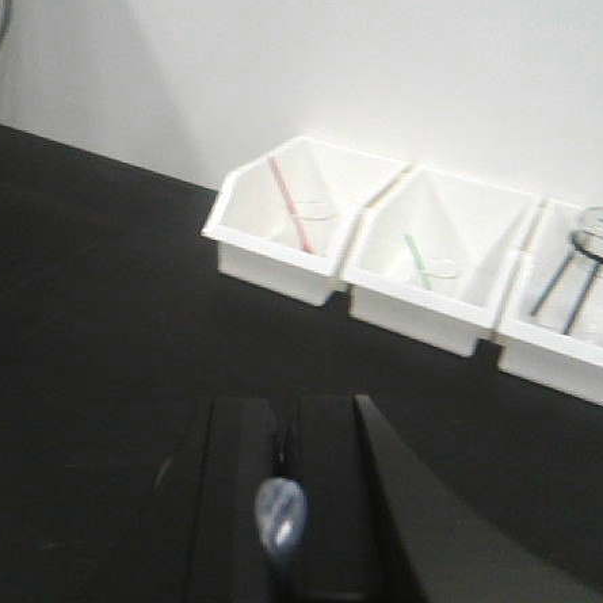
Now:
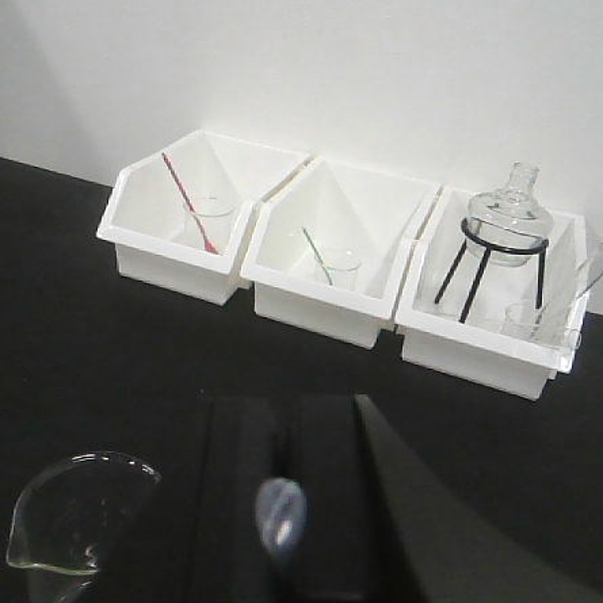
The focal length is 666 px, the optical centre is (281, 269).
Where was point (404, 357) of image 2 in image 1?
[500, 366]
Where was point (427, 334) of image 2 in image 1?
[528, 344]
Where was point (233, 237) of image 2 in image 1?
[334, 241]
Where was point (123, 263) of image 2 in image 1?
[226, 261]
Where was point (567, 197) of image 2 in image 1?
out of view
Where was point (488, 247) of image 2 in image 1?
[598, 260]
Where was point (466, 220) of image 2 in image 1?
[576, 233]
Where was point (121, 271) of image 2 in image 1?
[221, 269]
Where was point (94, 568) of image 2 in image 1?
hidden
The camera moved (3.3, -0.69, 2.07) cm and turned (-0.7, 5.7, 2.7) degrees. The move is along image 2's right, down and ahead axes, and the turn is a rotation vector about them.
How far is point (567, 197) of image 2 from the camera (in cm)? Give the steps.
In image 1: out of view, so can't triangulate
Estimated depth ≈ 73.7 cm
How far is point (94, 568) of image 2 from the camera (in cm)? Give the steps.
In image 1: hidden, so can't triangulate
Estimated depth ≈ 32.9 cm
